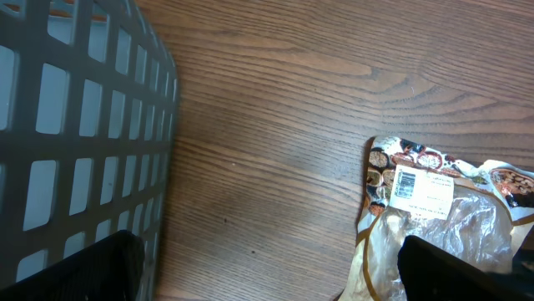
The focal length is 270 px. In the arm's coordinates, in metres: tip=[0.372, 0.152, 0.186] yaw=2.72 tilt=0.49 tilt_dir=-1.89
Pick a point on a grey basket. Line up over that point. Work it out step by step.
Grey basket: pixel (89, 140)
Going straight down, the gripper lands at: (276, 188)
Error right in the picture ≈ -0.091 m
Error up in the picture ≈ 0.039 m
Picture right, in the arm's axes = (cos(yaw), sin(yaw)) = (cos(2.72), sin(2.72)) = (-0.912, 0.409)
Picture up, in the arm's axes = (-sin(yaw), cos(yaw)) = (-0.409, -0.912)
Move = error right · picture right + error up · picture up = -0.091 · (-0.912, 0.409) + 0.039 · (-0.409, -0.912) = (0.067, -0.073) m
New position = tip + move = (0.372, 0.152) + (0.067, -0.073) = (0.439, 0.079) m
Length of the move = √(0.067² + (-0.073)²) = 0.099 m
Already lined up (within 0.02 m)? 0.099 ≥ 0.02, so no
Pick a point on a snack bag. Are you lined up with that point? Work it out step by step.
Snack bag: pixel (445, 201)
Going straight down, the gripper lands at: (276, 188)
Error right in the picture ≈ 0.153 m
Error up in the picture ≈ -0.005 m
Picture right, in the arm's axes = (cos(yaw), sin(yaw)) = (cos(2.72), sin(2.72)) = (-0.912, 0.409)
Picture up, in the arm's axes = (-sin(yaw), cos(yaw)) = (-0.409, -0.912)
Move = error right · picture right + error up · picture up = 0.153 · (-0.912, 0.409) + (-0.005) · (-0.409, -0.912) = (-0.137, 0.067) m
New position = tip + move = (0.372, 0.152) + (-0.137, 0.067) = (0.235, 0.219) m
Length of the move = √((-0.137)² + 0.067²) = 0.153 m
Lined up (within 0.02 m)? 0.153 ≥ 0.02, so no
